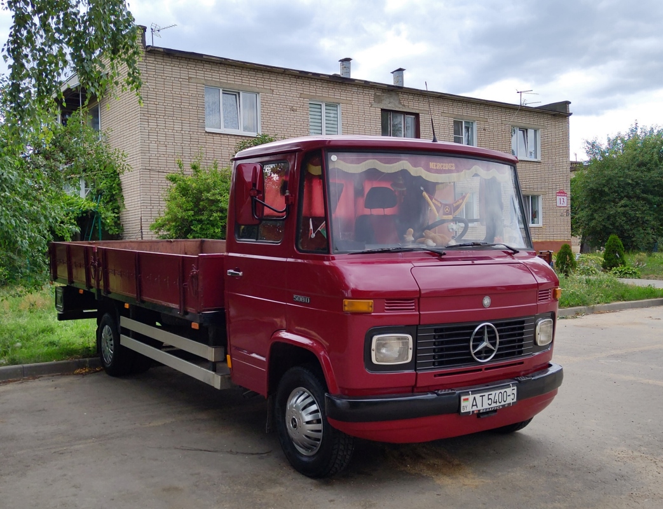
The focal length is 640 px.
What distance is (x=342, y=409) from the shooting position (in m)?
4.07

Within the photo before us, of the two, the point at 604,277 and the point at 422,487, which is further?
the point at 604,277

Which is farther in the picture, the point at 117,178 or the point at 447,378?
the point at 117,178

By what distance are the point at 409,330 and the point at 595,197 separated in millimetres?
31013

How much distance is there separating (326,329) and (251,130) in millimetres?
14238

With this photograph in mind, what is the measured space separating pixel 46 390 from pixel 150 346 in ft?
4.72

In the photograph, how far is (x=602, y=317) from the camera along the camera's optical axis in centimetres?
1302

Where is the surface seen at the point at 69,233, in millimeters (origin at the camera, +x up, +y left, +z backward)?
(361, 4444, -10836)

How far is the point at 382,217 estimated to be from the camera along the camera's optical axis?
451 centimetres

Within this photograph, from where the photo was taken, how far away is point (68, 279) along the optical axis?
8539 mm

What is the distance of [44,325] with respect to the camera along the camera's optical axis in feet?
32.2

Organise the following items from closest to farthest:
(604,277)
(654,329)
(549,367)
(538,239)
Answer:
(549,367)
(654,329)
(604,277)
(538,239)

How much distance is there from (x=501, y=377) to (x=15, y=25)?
5.68m

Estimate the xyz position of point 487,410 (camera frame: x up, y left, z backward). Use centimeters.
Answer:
(-107, -107, -437)

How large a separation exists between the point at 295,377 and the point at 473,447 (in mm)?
1678

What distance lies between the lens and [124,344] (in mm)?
7414

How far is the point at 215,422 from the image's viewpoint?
234 inches

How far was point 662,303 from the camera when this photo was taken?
15227mm

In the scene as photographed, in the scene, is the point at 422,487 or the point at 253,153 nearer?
the point at 422,487

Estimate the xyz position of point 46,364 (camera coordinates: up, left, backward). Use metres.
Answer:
(-1.36, 3.52, -7.89)

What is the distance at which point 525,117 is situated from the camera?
24234mm

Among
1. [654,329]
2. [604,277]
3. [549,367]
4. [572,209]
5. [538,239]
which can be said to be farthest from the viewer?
[572,209]

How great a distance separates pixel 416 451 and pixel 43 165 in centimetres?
996
